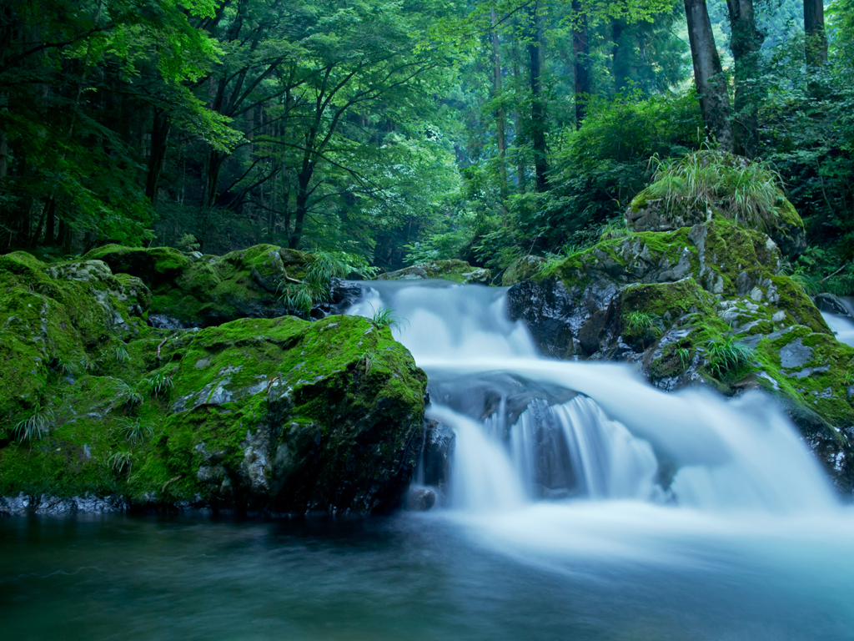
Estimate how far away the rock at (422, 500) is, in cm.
451.6
